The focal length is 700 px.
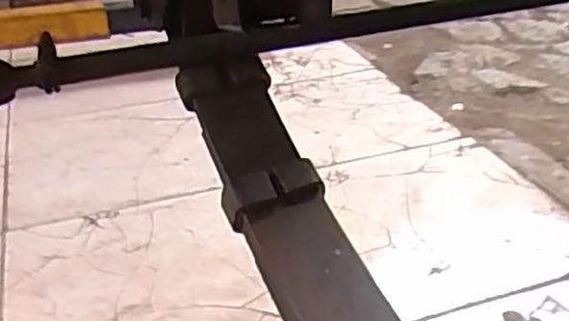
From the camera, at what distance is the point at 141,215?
99.2 centimetres

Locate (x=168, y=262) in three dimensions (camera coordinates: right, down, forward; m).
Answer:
(-0.151, 0.133, 0.916)

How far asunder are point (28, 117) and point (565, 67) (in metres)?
1.021

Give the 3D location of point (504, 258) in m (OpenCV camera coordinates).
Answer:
(0.287, 0.128, 0.898)

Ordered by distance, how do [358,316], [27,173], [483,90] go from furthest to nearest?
[483,90]
[27,173]
[358,316]

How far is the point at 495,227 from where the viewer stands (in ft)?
3.104

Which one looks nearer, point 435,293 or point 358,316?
point 358,316

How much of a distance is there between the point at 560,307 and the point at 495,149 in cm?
34.6

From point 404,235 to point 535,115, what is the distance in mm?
441

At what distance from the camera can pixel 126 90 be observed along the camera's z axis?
1326mm

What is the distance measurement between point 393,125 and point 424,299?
432mm

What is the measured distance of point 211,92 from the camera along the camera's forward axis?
55.0cm

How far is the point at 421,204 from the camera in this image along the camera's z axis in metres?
1.006

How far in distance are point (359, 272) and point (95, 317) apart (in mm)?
464

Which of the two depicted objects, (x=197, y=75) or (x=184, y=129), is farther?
(x=184, y=129)

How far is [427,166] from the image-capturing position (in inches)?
42.66

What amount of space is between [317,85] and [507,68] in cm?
38.5

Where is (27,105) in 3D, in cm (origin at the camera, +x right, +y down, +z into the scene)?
(-47.6, -10.2, 130.5)

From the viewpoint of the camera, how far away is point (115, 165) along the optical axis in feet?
3.699

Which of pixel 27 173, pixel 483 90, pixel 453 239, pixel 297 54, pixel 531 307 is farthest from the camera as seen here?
pixel 297 54

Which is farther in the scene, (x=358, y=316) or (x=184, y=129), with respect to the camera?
(x=184, y=129)

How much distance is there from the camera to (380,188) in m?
1.033

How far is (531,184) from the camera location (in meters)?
1.023
